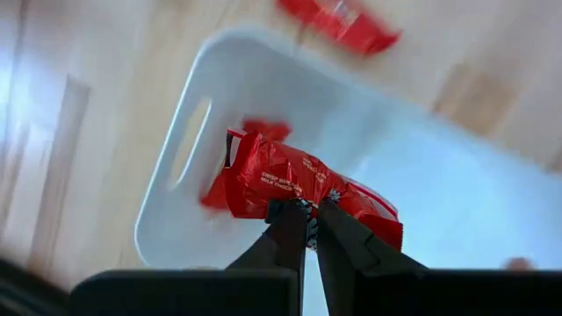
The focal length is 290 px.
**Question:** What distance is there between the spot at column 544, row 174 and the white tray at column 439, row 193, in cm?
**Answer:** 6.8 cm

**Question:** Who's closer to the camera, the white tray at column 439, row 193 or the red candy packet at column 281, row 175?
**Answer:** The red candy packet

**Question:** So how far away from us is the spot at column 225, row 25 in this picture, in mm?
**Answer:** 200 mm

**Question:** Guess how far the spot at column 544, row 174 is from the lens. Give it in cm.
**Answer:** 19.1 cm

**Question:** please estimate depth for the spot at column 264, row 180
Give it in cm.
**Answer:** 10.6 cm

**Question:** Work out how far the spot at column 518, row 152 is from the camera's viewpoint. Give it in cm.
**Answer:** 19.0 cm

